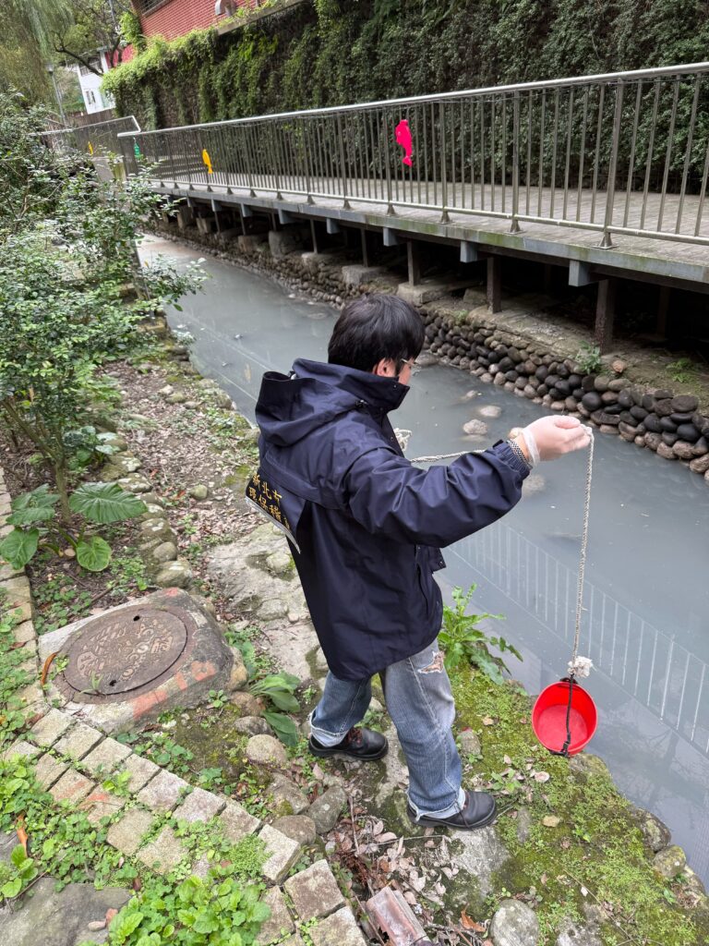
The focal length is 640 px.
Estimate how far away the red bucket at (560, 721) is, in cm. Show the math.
Opposite edges: (566, 677), (566, 756)
Physical size ≈ 27.5 cm
Size in the image = 756 − 677 = 79 px
Distance = focal length × physical size ÷ size in the image = 640 × 27.5 ÷ 79 = 222.8 cm
